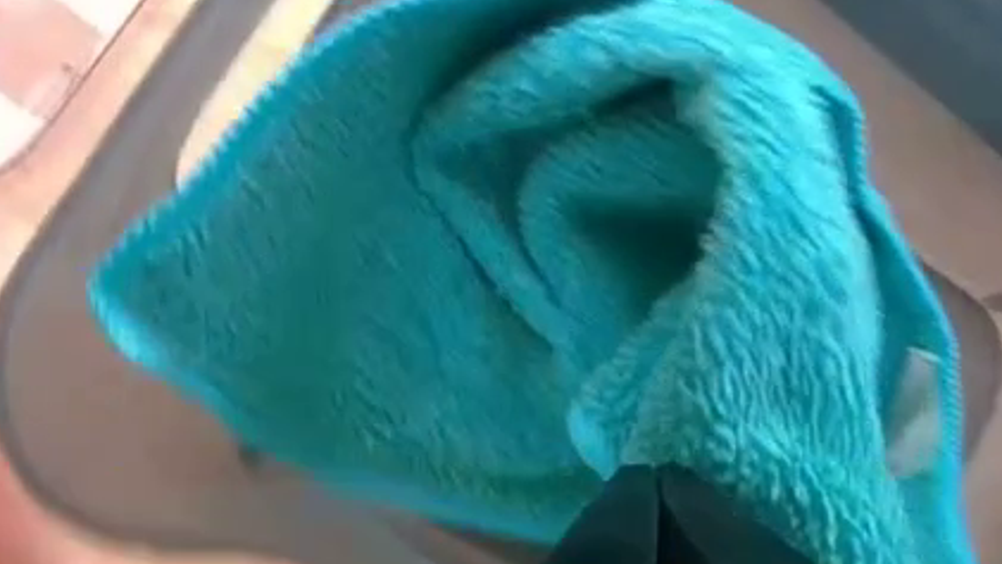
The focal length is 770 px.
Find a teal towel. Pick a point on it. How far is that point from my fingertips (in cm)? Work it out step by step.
Where the fingertips would meet: at (660, 493), depth ≈ 10.9 cm
Teal towel: at (524, 265), depth ≈ 13.9 cm
Forward = object depth − fingertip depth = 13.9 − 10.9 = 3.0 cm
Right of the fingertips ≈ -2.1 cm
Down from the fingertips ≈ -3.6 cm
Distance = √(forward² + right² + down²) = √(3.0² + (-2.1)² + (-3.6)²) = 5.1 cm
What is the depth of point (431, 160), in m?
0.134
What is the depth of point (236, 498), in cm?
16.3
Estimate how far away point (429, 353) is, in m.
0.145
